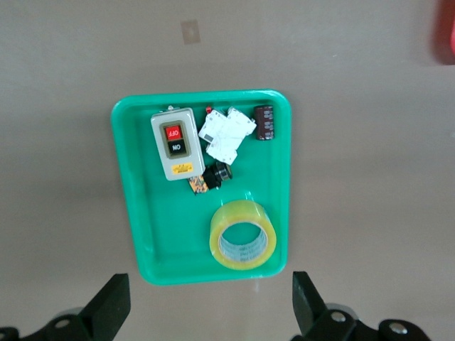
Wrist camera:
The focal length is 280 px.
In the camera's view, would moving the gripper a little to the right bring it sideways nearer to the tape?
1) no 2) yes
2) yes
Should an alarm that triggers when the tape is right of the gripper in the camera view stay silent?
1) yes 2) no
2) no
